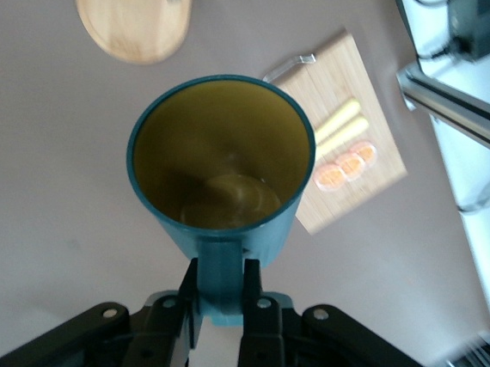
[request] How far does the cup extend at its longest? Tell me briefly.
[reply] It comes to about 0.099 m.
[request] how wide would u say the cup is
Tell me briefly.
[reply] It measures about 0.070 m.
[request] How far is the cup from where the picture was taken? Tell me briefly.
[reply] The depth is 0.200 m.
